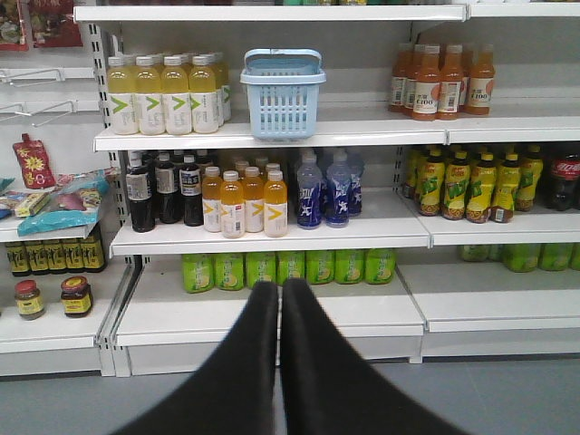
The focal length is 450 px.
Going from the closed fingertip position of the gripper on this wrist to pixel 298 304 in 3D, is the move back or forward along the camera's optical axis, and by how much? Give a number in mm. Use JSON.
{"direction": "back", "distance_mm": 20}

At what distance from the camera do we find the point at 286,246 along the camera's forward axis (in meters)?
1.250

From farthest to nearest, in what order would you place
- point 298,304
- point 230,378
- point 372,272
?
point 372,272
point 298,304
point 230,378

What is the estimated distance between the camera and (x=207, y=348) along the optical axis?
1.307 m

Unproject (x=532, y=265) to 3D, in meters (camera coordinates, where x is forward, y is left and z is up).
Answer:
(1.533, -0.863, -0.220)

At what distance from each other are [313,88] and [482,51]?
57.5 cm

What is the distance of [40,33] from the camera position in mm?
1271

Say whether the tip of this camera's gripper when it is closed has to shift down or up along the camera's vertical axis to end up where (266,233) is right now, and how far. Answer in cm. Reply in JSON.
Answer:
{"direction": "down", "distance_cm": 6.3}

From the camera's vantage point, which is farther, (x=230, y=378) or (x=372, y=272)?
(x=372, y=272)

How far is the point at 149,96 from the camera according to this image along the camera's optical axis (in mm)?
1077

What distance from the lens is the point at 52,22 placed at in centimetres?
125.9

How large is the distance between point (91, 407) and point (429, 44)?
1.334 metres

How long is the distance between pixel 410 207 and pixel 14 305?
49.82 inches

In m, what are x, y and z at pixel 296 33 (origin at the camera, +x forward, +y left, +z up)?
(1.374, -0.055, 0.511)

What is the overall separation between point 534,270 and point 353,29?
3.330ft

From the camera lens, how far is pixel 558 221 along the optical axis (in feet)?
4.367

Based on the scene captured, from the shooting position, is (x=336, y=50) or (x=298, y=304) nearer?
(x=298, y=304)

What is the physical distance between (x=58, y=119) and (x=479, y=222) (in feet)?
4.312

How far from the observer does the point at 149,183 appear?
4.186 ft

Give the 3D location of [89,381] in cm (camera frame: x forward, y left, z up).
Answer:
(131.0, 54.9, -52.7)

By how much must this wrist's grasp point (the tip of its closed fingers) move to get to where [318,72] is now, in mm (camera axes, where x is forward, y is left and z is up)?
(967, -96, 342)

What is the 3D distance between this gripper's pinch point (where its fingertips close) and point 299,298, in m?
0.019

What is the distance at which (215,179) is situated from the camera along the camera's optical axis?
123.5cm

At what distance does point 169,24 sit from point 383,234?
0.884 m

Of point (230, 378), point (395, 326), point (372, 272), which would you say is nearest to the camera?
point (230, 378)

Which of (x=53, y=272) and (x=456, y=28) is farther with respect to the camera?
(x=53, y=272)

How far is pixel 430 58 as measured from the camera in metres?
1.195
